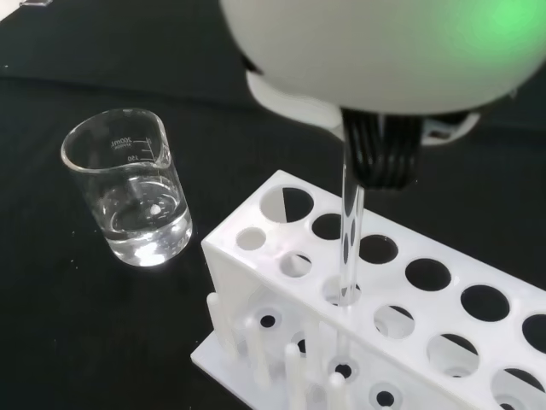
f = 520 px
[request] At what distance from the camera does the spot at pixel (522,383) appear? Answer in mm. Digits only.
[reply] 301
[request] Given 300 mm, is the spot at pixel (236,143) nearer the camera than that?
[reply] No
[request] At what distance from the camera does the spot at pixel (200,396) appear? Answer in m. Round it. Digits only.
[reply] 0.32
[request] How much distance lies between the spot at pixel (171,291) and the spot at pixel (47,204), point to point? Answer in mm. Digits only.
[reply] 158
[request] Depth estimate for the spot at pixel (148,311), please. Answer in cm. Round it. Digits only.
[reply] 37
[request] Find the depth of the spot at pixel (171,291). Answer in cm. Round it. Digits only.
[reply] 38
